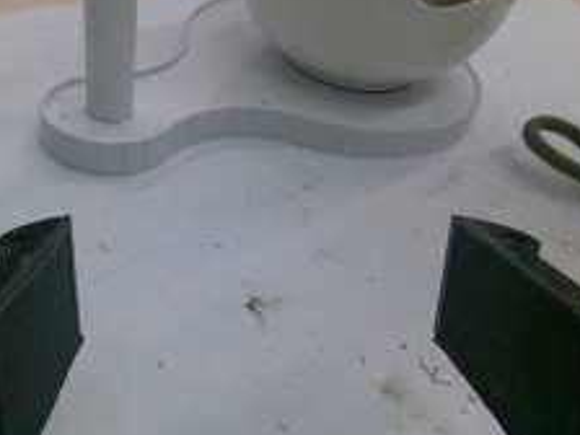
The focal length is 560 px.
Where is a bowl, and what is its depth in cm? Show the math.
Location: (376, 9)
Opposite edges: (252, 14), (506, 14)
Span in pixels = 506 − 252 = 254 px
Physical span ≈ 11.5 cm
Depth = focal length × physical span / span in pixels = 560 × 11.5 / 254 = 25.4 cm
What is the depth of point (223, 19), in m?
0.333
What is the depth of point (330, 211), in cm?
23.7
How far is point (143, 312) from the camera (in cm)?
18.5
